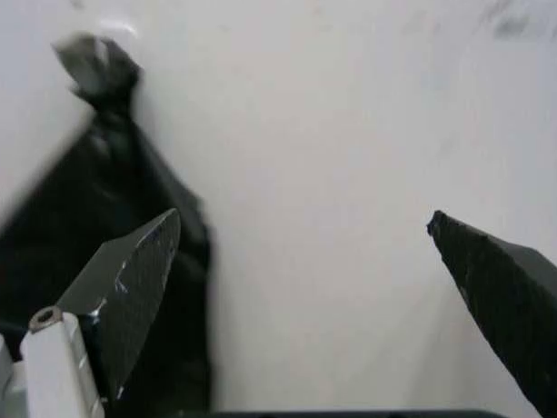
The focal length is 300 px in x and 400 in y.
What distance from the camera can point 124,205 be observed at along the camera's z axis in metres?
0.38

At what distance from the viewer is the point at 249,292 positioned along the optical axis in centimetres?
42.0

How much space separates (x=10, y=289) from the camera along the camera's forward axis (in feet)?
1.15

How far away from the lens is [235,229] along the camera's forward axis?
412 millimetres

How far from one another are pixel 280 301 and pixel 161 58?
0.30m

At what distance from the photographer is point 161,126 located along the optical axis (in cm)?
39.7

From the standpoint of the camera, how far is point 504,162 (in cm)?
41.5

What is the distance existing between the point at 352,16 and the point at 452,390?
0.43m

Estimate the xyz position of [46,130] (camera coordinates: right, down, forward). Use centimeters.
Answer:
(-31.5, -8.0, 39.1)

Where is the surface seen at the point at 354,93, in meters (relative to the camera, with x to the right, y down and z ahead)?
(0.102, -0.117, 0.402)

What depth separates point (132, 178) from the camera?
14.60 inches

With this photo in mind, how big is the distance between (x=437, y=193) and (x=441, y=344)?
0.17 meters

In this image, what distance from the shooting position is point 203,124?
399mm

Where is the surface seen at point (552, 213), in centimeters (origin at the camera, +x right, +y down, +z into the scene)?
(38.7, 0.4, 42.2)

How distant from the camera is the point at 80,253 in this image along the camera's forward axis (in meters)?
0.38

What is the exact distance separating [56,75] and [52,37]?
3.7cm

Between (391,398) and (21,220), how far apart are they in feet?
1.74

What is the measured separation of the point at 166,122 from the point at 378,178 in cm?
29.5
